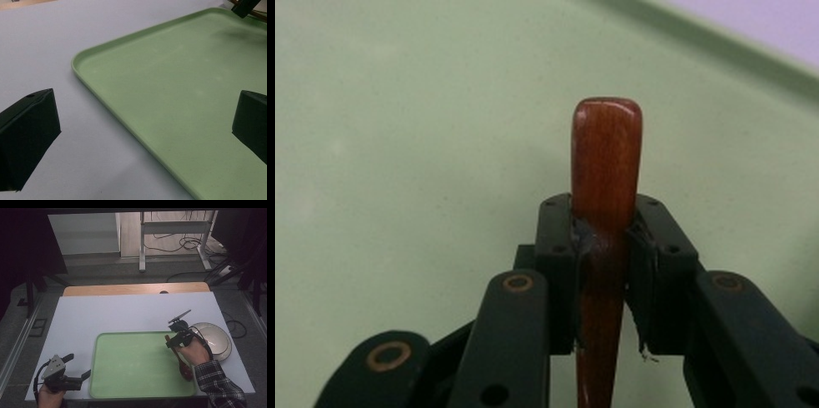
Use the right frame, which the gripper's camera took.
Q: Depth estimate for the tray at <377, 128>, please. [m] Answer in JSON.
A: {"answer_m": 0.167}
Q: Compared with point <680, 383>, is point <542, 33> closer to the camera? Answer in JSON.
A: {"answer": false}
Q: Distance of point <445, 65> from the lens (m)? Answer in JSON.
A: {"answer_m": 0.160}
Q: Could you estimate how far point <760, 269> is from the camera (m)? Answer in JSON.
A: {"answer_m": 0.125}
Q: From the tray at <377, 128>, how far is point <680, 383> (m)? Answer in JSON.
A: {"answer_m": 0.161}
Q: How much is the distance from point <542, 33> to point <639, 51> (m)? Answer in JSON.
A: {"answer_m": 0.040}
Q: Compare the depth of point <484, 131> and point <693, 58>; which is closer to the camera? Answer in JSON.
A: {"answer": "point <693, 58>"}
